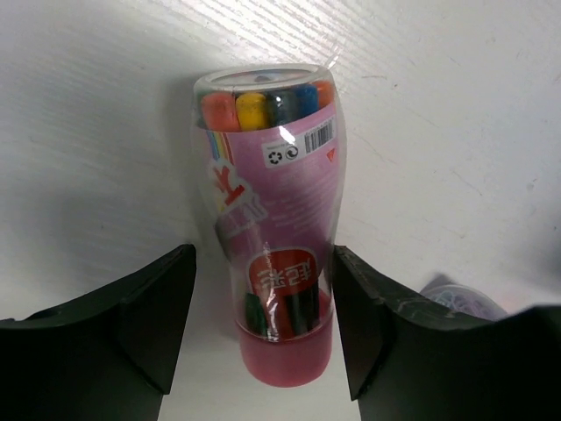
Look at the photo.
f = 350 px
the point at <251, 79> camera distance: 10.8 centimetres
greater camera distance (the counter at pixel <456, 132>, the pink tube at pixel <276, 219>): the counter
